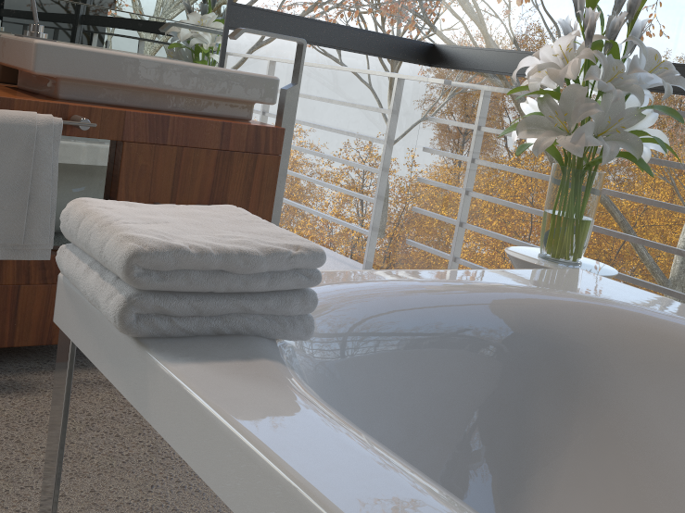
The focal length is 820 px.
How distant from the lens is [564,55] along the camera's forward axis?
2.15 m

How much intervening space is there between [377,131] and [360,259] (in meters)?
50.6

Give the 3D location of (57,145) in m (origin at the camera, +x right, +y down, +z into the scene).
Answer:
(-0.70, -0.27, 1.98)

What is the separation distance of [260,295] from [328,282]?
39cm

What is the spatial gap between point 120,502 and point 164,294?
73 cm

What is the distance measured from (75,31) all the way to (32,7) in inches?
12.3

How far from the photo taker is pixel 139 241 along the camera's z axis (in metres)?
1.04

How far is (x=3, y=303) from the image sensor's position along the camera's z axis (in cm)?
209

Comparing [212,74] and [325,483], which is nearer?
[325,483]

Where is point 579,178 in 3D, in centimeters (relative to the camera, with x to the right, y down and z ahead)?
(63, -21, 221)

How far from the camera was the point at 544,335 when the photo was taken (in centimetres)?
170

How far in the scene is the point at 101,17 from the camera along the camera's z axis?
2.50 m

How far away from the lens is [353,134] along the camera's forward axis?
336 inches

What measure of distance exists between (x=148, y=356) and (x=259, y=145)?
1474 millimetres

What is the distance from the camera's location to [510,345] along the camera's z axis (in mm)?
1668

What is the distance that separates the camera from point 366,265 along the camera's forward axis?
8449mm

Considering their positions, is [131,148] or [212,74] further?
[212,74]

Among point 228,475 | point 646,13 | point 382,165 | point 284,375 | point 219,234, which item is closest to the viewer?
point 228,475

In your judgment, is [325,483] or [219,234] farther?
[219,234]

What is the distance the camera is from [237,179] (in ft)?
7.91

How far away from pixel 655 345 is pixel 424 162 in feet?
14.3

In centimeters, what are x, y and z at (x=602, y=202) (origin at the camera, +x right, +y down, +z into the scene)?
(468, -99, 1508)

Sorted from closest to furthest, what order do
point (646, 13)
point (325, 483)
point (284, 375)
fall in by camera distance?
point (325, 483) → point (284, 375) → point (646, 13)
